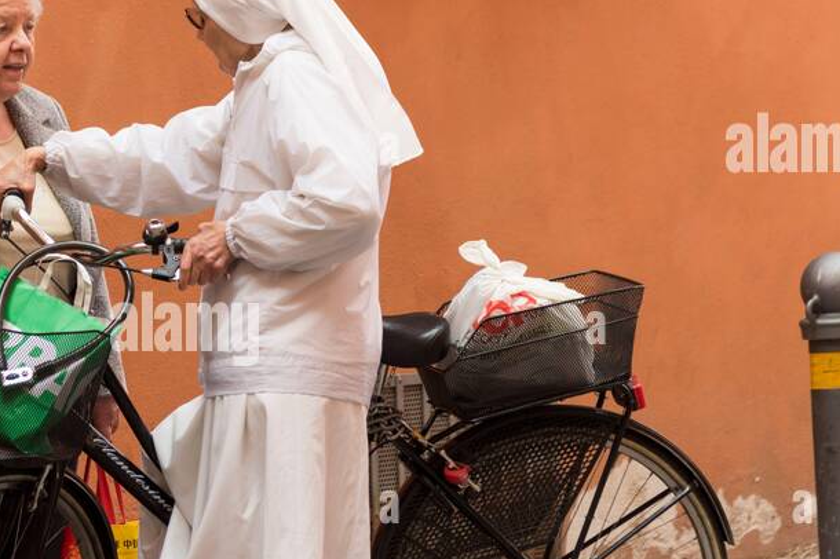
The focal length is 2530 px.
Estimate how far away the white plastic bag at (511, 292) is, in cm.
543.4
